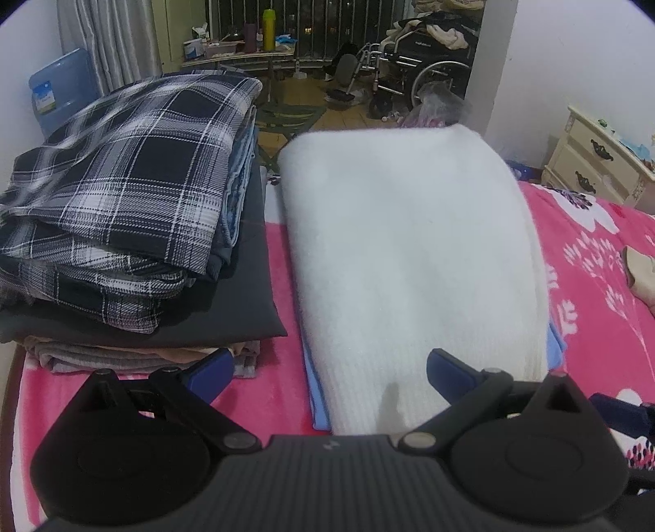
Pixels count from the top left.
How far away from the viewer does the surface at <416, 118> sit? A rough figure will do.
57 inches
checking depth order, the surface at <223, 437> or the surface at <428, 240> nearer the camera?
the surface at <223, 437>
I'd like the distance from the camera to the surface at <95, 271>. A rough figure will do.
5 inches
